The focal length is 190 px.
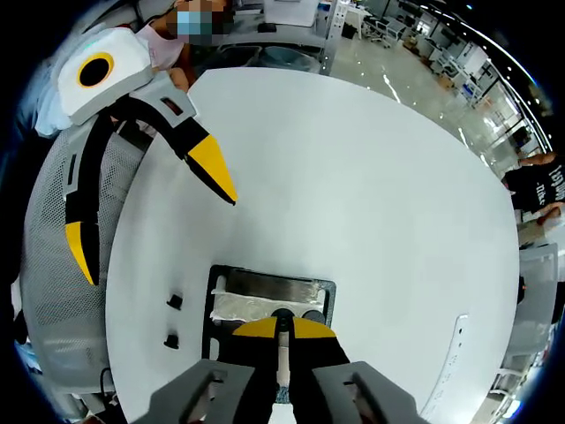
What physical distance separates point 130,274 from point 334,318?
26.0 cm

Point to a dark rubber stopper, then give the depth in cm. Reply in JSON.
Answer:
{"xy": [282, 314], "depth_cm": 12.0}

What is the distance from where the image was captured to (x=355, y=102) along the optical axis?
277 mm

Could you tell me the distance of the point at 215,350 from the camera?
162 millimetres

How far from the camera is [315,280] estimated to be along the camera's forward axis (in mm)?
190

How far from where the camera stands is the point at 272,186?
0.218m

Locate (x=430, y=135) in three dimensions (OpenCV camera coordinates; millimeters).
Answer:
(323, -199, 284)

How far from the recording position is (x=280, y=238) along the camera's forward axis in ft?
0.666

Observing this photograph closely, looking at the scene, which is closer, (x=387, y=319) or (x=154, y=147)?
(x=387, y=319)

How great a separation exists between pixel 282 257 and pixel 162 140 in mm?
259

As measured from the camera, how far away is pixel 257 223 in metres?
0.205

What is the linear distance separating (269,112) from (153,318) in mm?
331

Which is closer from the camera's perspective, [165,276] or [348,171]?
[165,276]

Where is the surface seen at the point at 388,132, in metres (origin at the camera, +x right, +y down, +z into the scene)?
(0.185, -0.165, 0.265)

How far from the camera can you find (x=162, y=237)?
191 mm

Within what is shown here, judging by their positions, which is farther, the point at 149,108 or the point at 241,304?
the point at 241,304

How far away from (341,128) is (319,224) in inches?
6.43

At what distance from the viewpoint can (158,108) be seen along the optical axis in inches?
3.46
